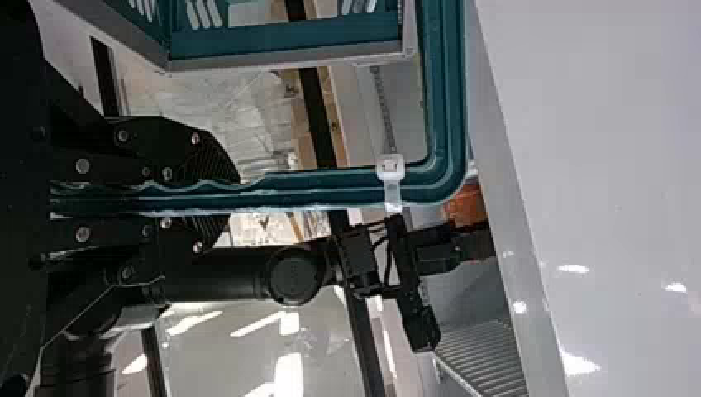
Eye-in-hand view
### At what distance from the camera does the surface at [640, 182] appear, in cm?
21.1

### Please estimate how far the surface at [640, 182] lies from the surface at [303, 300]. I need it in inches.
14.5

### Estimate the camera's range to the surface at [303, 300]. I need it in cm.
45.8

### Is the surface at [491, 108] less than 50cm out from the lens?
Yep

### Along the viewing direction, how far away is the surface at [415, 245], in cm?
42.2

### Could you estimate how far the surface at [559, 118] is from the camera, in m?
0.213

